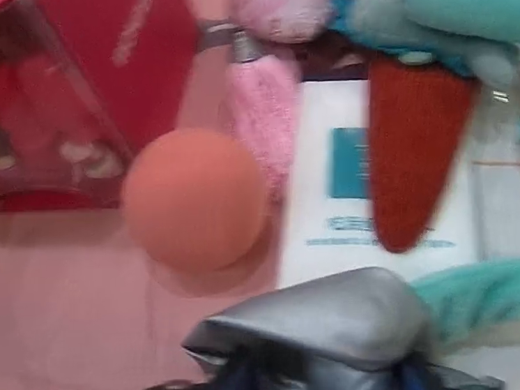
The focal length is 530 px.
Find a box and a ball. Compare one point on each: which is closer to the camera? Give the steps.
Box: at (28, 51), depth ≈ 14.3 cm
Ball: at (194, 190), depth ≈ 16.6 cm
Comparison: 14.3 < 16.6
Answer: box
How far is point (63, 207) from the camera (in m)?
0.218
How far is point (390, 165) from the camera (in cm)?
18.4
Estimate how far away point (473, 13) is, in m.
0.176
